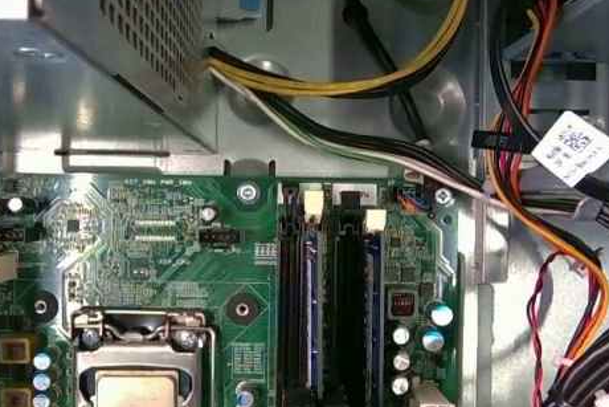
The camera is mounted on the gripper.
so where's the small white tag relative to the camera? x, y, z please, in inches, axes x right, y down, z forward.
Answer: [2.5, -0.5, 4.6]
